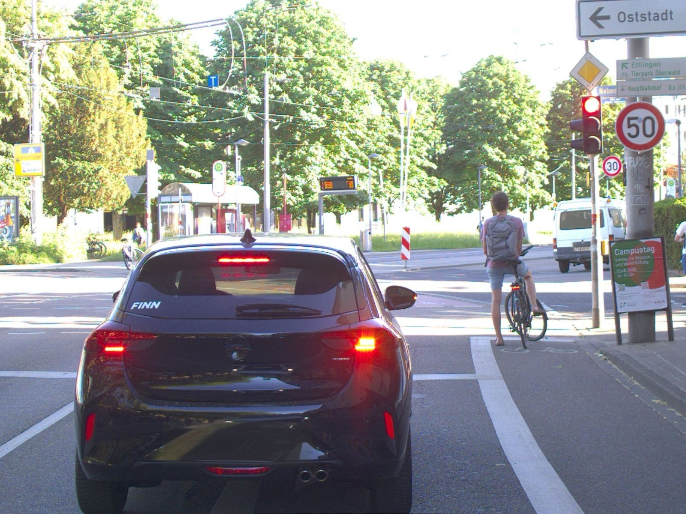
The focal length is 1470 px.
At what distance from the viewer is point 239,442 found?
6900 millimetres

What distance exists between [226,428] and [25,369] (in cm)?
848

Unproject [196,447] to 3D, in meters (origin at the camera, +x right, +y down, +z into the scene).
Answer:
(-0.69, 0.89, 6.88)

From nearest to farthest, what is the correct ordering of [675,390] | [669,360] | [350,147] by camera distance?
1. [675,390]
2. [669,360]
3. [350,147]

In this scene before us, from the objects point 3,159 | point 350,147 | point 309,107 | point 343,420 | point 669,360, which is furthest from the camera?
point 350,147

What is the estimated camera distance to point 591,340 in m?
19.0

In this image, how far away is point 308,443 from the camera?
687 cm

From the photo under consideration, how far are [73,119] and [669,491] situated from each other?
56912mm

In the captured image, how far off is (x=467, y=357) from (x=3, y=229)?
4245 centimetres

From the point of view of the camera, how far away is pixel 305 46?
73.3m

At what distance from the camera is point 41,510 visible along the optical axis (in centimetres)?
765

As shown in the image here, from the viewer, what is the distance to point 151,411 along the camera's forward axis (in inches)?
272

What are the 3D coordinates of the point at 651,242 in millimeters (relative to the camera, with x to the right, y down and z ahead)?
(8132, -376, 38704)

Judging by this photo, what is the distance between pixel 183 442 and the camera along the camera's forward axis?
6.90 m

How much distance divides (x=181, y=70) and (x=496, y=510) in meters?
70.7

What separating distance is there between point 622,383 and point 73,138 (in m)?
54.4

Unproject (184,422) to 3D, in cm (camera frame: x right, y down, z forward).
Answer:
(-75, 78, 692)

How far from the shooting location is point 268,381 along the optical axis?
6.98 m

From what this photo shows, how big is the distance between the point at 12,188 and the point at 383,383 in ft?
181

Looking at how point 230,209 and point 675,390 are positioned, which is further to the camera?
point 230,209

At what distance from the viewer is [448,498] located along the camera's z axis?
818cm

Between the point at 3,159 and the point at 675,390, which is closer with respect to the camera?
the point at 675,390
